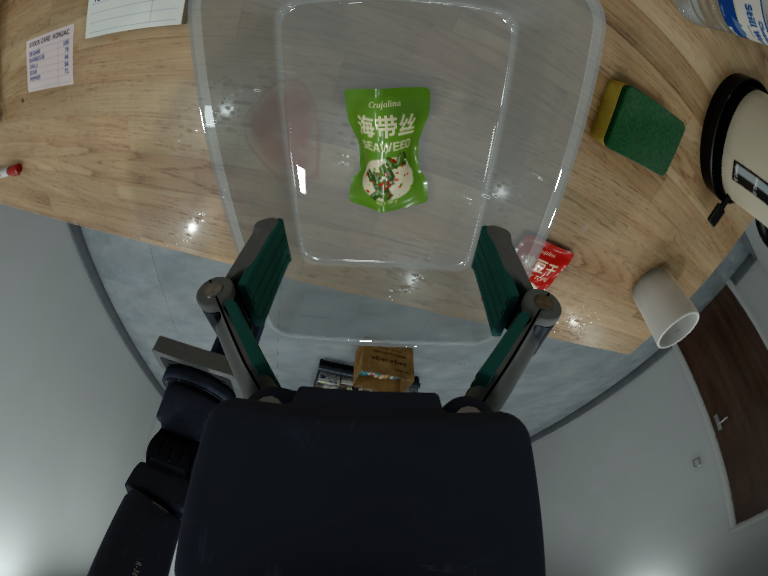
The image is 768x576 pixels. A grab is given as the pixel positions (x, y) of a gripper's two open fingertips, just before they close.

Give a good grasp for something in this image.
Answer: [[346, 148], [434, 153]]

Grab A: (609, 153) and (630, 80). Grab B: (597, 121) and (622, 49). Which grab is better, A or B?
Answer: A

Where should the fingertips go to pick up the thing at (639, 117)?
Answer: [[619, 162], [648, 88]]

